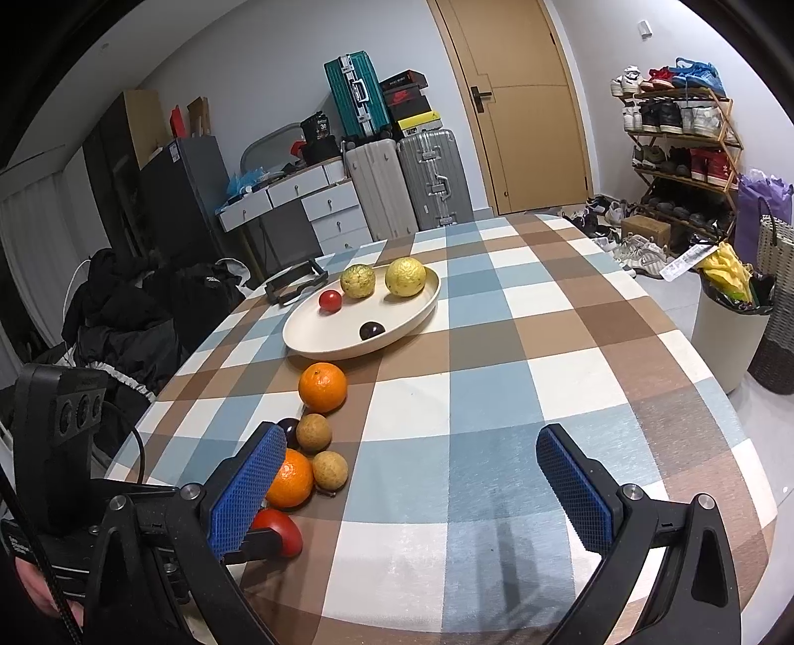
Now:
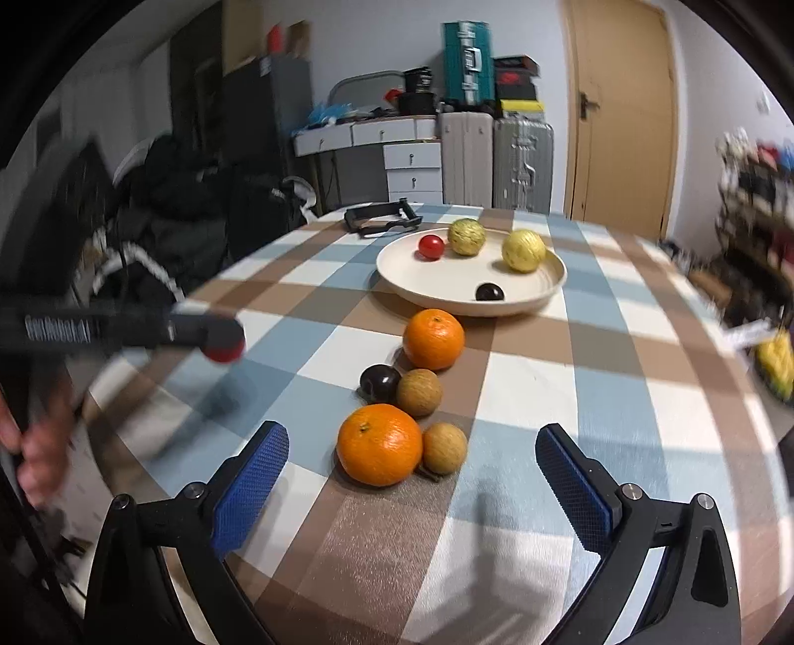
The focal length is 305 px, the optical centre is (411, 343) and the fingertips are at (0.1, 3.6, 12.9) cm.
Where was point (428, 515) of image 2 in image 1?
[328, 522]
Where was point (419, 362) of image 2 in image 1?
[313, 409]
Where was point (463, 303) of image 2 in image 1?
[349, 347]
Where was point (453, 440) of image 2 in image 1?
[328, 463]
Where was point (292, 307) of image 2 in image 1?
[231, 388]
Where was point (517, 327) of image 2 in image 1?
[401, 352]
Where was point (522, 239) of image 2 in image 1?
[398, 269]
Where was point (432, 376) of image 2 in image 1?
[318, 418]
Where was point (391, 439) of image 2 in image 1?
[284, 473]
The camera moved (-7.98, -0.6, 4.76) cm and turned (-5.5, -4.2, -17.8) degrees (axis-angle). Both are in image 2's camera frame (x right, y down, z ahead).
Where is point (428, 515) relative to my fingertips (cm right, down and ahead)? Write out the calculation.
Same point in image 1: (328, 522)
Lens distortion: too large to triangulate
Depth by eye ≈ 13.5 cm
Right of the camera ≈ 0.9 cm
Down from the camera ≈ 8.6 cm
Offset = (right, down, depth) − fingertips = (0.9, 8.6, 13.5) − (0.1, 3.6, 12.9) = (0.8, 5.0, 0.6) cm
Between the fingers? no
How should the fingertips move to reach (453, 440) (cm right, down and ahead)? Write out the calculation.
Same point in image 1: (328, 463)
Lens distortion: too large to triangulate
Depth by eye ≈ 14.6 cm
Right of the camera ≈ 2.1 cm
Down from the camera ≈ 4.9 cm
Offset = (right, down, depth) − fingertips = (2.1, 4.9, 14.6) − (0.1, 3.6, 12.9) = (2.0, 1.3, 1.7) cm
Between the fingers? maybe
